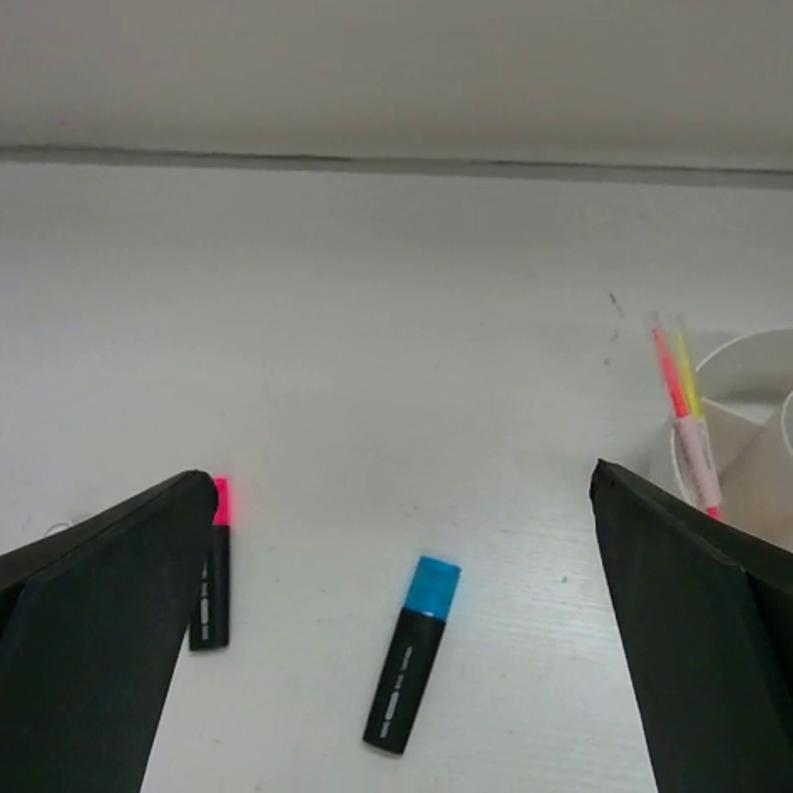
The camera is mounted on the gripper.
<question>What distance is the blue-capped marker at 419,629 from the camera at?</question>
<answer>approx. 373 millimeters</answer>
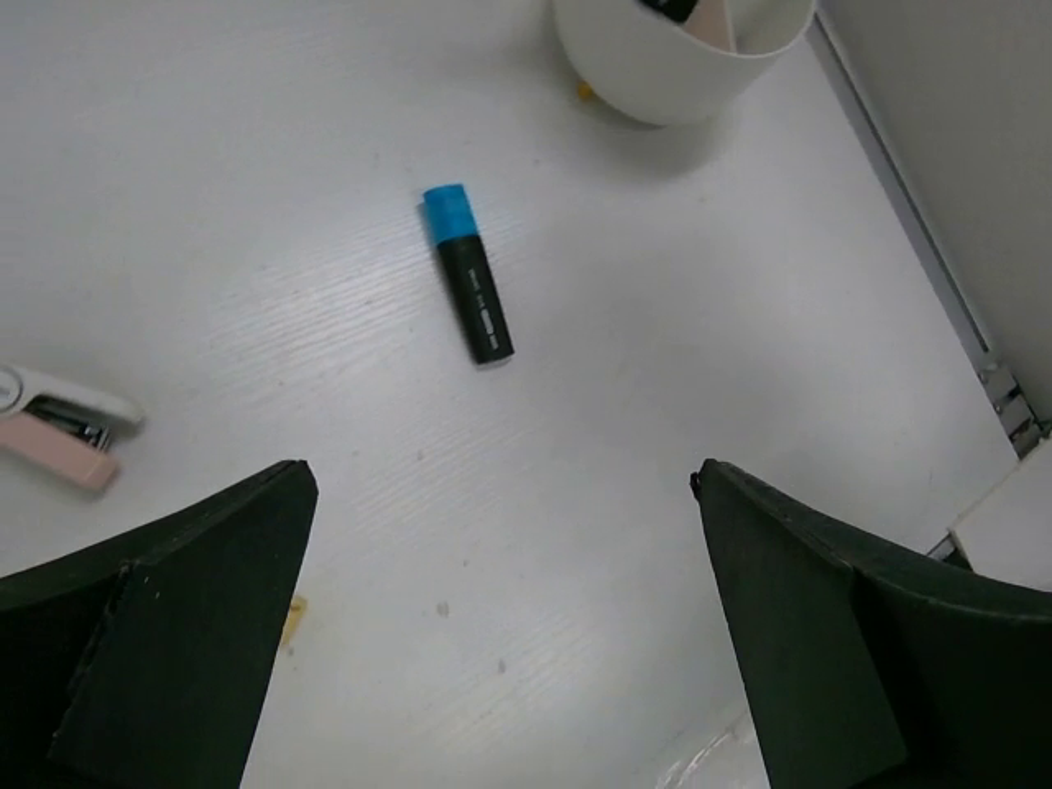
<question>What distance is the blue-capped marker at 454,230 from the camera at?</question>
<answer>approx. 367 millimeters</answer>
